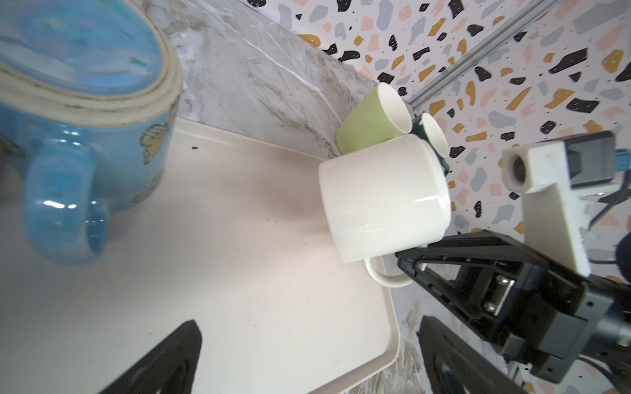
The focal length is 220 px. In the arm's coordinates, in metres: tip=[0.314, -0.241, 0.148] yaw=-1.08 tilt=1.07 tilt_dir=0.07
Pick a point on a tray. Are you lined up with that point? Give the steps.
Tray: pixel (222, 253)
Spot straight below the gripper: (219, 327)
Offset right in the picture ≈ -0.008 m
Offset up in the picture ≈ 0.059 m
Picture right, in the arm's axes = (cos(yaw), sin(yaw)) = (cos(-1.08), sin(-1.08)) = (0.471, -0.882)
Picture up, in the arm's axes = (-sin(yaw), cos(yaw)) = (0.882, 0.471)
Move = offset right * picture right + offset up * picture up = -0.008 * (0.471, -0.882) + 0.059 * (0.882, 0.471) = (0.048, 0.035) m
New position = tip + move = (0.314, -0.241) + (0.048, 0.035) = (0.362, -0.206) m
Distance to move = sqrt(0.048^2 + 0.035^2) = 0.059 m
Lined up (within 0.02 m)? 0.059 >= 0.02, so no
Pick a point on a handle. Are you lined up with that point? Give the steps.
Handle: pixel (66, 219)
Spot straight below the gripper: (219, 327)
Offset right in the picture ≈ -0.096 m
Offset up in the picture ≈ 0.040 m
Picture right, in the arm's axes = (cos(yaw), sin(yaw)) = (cos(-1.08), sin(-1.08)) = (0.471, -0.882)
Picture up, in the arm's axes = (-sin(yaw), cos(yaw)) = (0.882, 0.471)
Move = offset right * picture right + offset up * picture up = -0.096 * (0.471, -0.882) + 0.040 * (0.882, 0.471) = (-0.010, 0.104) m
New position = tip + move = (0.314, -0.241) + (-0.010, 0.104) = (0.304, -0.137) m
Distance to move = sqrt((-0.010)^2 + 0.104^2) = 0.104 m
Lined up (within 0.02 m)? 0.104 >= 0.02, so no
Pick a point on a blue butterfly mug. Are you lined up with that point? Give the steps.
Blue butterfly mug: pixel (90, 70)
Spot straight below the gripper: (219, 327)
Offset right in the picture ≈ -0.104 m
Offset up in the picture ≈ 0.094 m
Picture right, in the arm's axes = (cos(yaw), sin(yaw)) = (cos(-1.08), sin(-1.08)) = (0.471, -0.882)
Picture up, in the arm's axes = (-sin(yaw), cos(yaw)) = (0.882, 0.471)
Move = offset right * picture right + offset up * picture up = -0.104 * (0.471, -0.882) + 0.094 * (0.882, 0.471) = (0.034, 0.136) m
New position = tip + move = (0.314, -0.241) + (0.034, 0.136) = (0.348, -0.105) m
Distance to move = sqrt(0.034^2 + 0.136^2) = 0.140 m
Lined up (within 0.02 m)? 0.140 >= 0.02, so no
